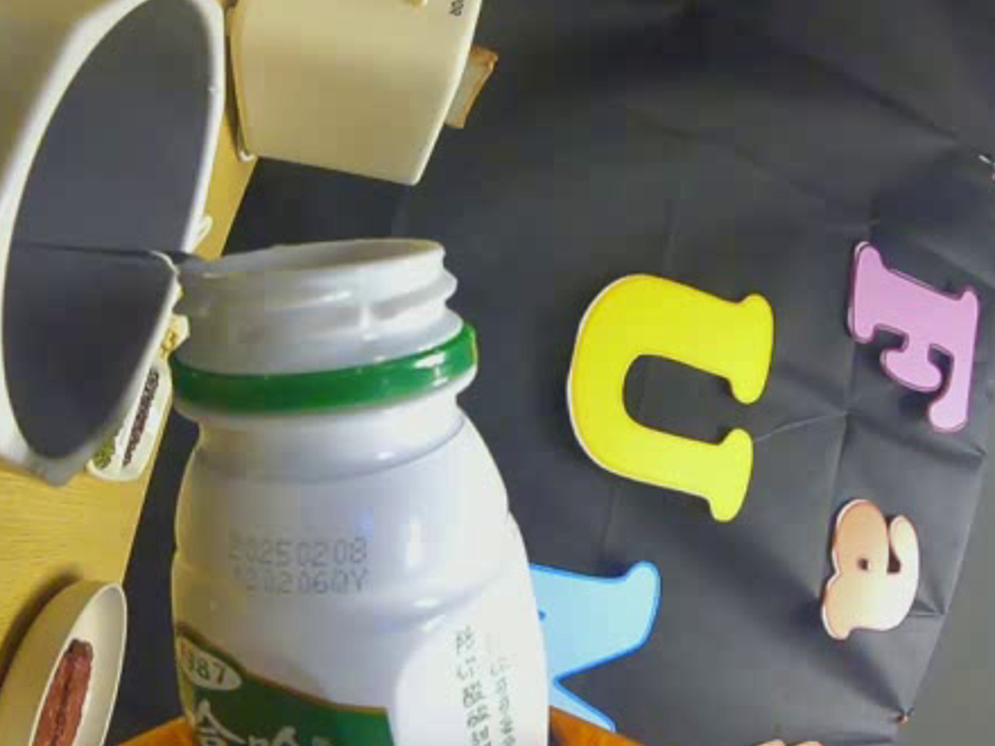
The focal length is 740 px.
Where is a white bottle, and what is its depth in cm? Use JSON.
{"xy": [358, 638], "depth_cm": 8.6}
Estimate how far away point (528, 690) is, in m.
0.103
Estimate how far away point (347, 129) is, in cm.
62.5
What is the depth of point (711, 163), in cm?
108.3
